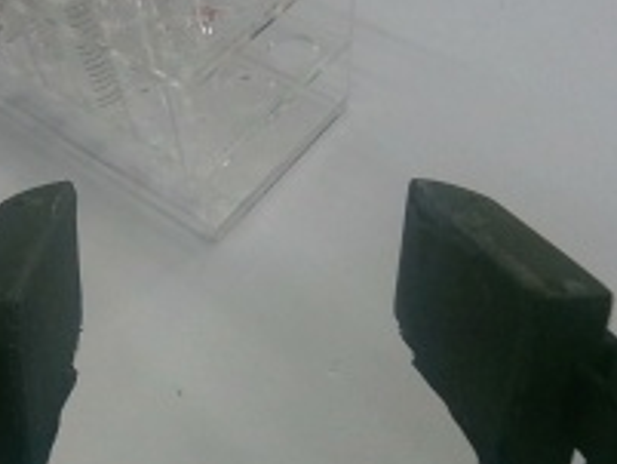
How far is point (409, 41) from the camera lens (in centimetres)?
28.8

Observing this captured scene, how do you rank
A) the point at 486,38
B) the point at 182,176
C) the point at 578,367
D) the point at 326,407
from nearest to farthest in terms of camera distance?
the point at 578,367, the point at 326,407, the point at 182,176, the point at 486,38

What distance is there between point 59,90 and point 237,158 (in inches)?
2.81

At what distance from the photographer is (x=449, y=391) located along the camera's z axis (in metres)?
0.095

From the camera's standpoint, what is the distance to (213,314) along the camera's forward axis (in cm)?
21.1

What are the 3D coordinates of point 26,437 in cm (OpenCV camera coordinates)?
(-3.2, 2.4, 7.2)

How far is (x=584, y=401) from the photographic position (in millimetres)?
81

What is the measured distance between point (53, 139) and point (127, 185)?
4.2cm

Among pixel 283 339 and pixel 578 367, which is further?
pixel 283 339

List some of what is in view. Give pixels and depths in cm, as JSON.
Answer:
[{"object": "rack", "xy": [158, 41], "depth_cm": 18.3}]

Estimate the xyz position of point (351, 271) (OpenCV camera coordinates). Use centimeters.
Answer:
(1.3, 1.3, 22.2)

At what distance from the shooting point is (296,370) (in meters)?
0.201

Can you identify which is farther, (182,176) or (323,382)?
(182,176)

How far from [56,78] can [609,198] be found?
7.66 inches

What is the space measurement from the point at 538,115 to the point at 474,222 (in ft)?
0.609

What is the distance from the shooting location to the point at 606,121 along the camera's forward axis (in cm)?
26.1

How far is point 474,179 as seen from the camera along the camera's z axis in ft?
0.805

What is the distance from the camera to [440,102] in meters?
0.267
